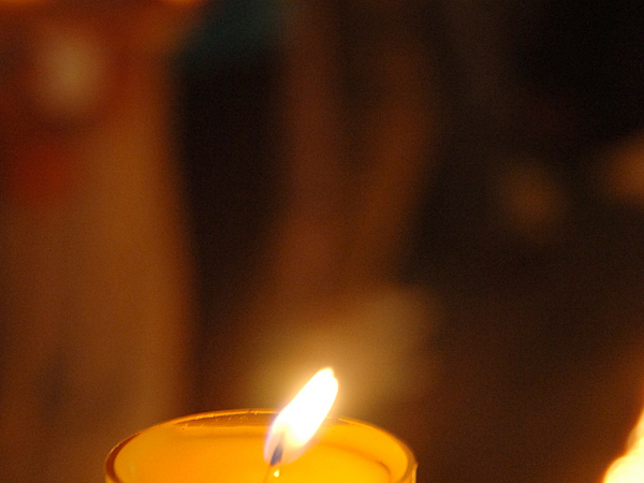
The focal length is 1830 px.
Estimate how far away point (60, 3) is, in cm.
32.2
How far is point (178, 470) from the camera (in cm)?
24.3
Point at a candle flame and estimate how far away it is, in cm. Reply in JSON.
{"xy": [301, 419], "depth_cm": 22.8}
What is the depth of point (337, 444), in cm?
24.8
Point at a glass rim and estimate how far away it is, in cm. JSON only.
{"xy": [261, 423], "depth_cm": 25.4}
